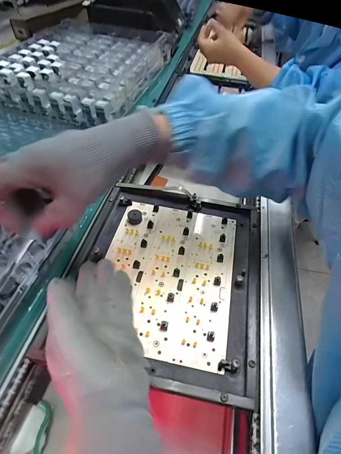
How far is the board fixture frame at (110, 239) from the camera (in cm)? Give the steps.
Edge pixels: (163, 188), (163, 390)
Actual size ≈ 26.3 cm
Size in pixels = 390 - 188 = 202 px
Focal length ≈ 270 px
Distance from the camera = focal length · actual size / size in pixels = 270 · 26.3 / 202 = 35.2 cm
